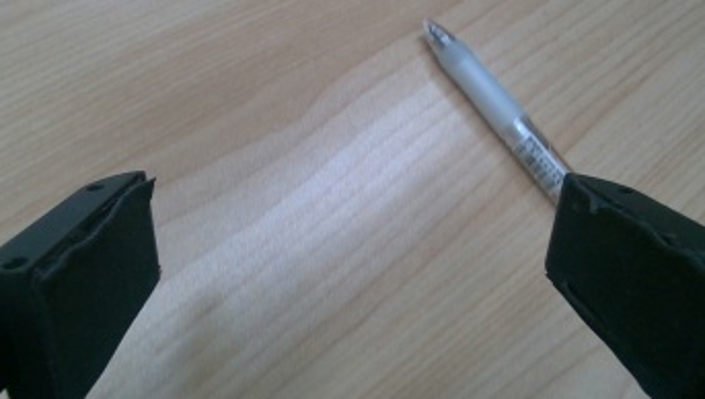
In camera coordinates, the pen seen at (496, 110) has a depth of 16.3 centimetres.
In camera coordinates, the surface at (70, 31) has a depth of 15.9 centimetres.
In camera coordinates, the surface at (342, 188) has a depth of 15.0 centimetres.
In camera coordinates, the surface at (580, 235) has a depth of 9.0 centimetres.
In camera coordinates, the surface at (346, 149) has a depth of 15.6 centimetres.
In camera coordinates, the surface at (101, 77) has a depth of 15.3 centimetres.
